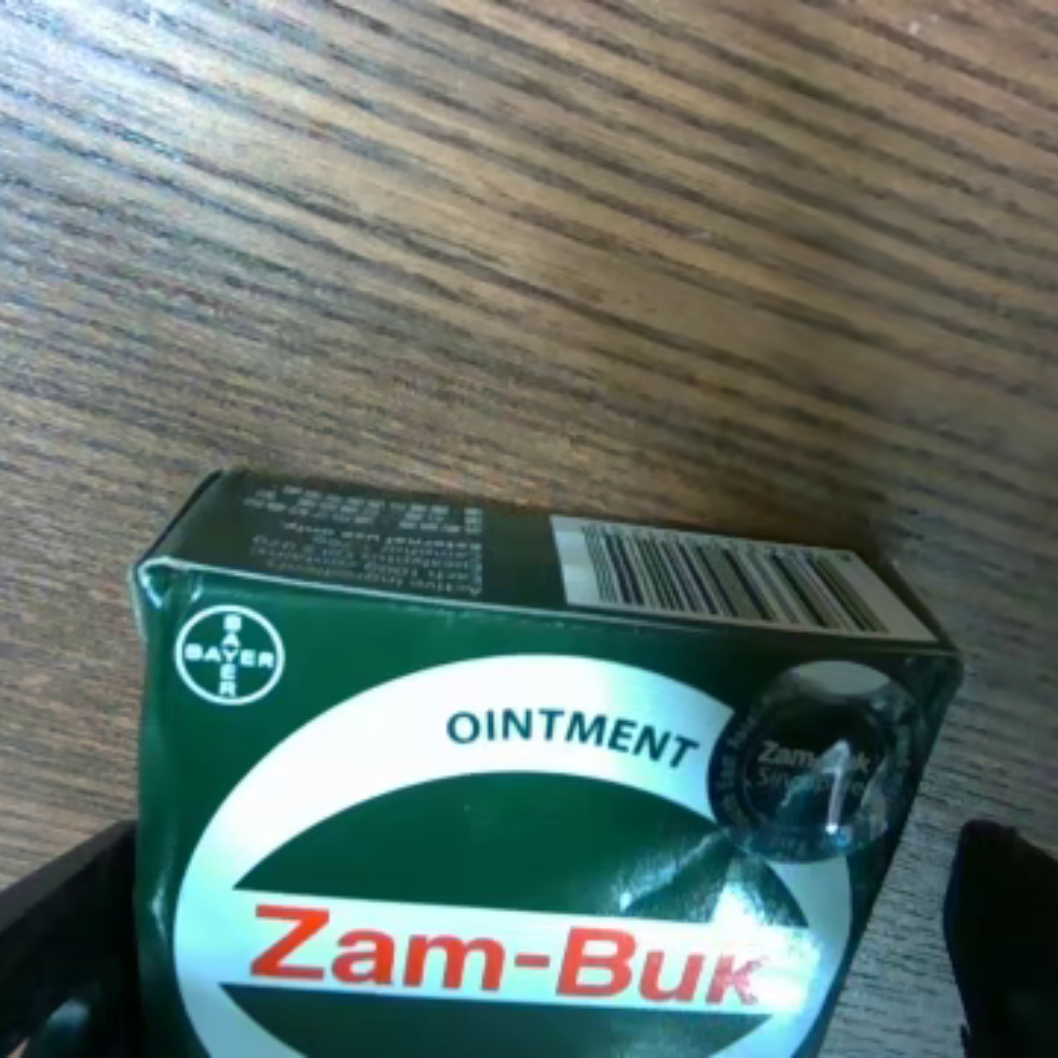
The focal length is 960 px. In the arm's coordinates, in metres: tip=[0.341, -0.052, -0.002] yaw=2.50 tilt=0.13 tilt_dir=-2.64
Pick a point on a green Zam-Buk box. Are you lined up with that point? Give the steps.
Green Zam-Buk box: at (536, 736)
Going straight down, the gripper lands at: (557, 868)
Offset right in the picture ≈ -0.003 m
Offset up in the picture ≈ 0.027 m
Picture right, in the arm's axes = (cos(yaw), sin(yaw)) = (cos(2.50), sin(2.50)) = (-0.801, 0.598)
Picture up, in the arm's axes = (-sin(yaw), cos(yaw)) = (-0.598, -0.801)
Move = offset right · picture right + offset up · picture up = -0.003 · (-0.801, 0.598) + 0.027 · (-0.598, -0.801) = (-0.014, -0.023) m
Goal = tip + move = (0.341, -0.052) + (-0.014, -0.023) = (0.327, -0.075) m
Distance to move = √((-0.014)² + (-0.023)²) = 0.027 m
Lined up (within 0.02 m)? 0.027 ≥ 0.02, so no
